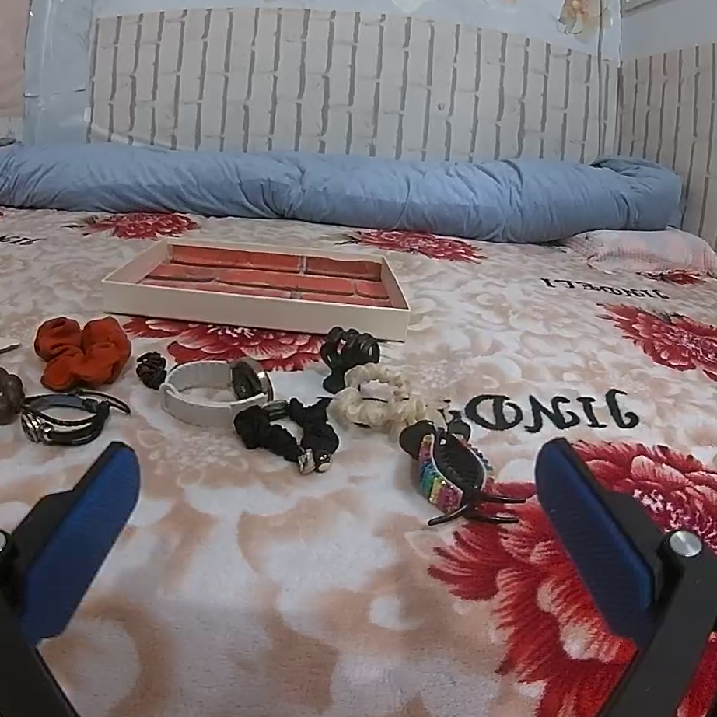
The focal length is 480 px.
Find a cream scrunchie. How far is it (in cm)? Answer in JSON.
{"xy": [392, 414], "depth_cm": 31.0}
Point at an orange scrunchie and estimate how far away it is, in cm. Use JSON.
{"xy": [85, 357], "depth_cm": 33.3}
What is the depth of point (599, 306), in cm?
65.2
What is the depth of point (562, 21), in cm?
129.6
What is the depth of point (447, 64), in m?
1.369
